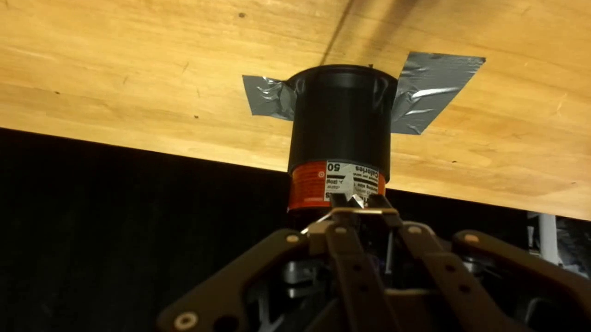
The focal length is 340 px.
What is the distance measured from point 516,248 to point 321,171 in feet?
0.448

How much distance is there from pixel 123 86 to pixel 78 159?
0.478 meters

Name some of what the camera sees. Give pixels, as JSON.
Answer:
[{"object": "band", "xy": [364, 211]}]

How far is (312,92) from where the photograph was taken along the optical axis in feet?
0.838

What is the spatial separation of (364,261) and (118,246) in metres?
0.664

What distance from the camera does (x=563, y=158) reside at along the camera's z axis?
1.213ft

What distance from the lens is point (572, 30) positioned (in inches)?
7.54

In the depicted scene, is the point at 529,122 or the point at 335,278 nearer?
the point at 335,278

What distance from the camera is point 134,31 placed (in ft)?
0.749

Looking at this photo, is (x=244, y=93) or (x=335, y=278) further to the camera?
(x=244, y=93)

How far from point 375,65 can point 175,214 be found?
0.553m

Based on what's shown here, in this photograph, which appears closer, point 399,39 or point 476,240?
point 476,240

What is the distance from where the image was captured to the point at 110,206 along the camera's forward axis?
0.666 meters

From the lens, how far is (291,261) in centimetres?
11.2

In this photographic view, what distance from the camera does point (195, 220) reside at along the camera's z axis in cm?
67.7

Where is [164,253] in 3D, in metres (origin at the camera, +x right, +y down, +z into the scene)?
(-0.253, 0.166, 0.652)

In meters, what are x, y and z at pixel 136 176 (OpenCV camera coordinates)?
(-0.325, 0.017, 0.690)

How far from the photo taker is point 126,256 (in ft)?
2.108
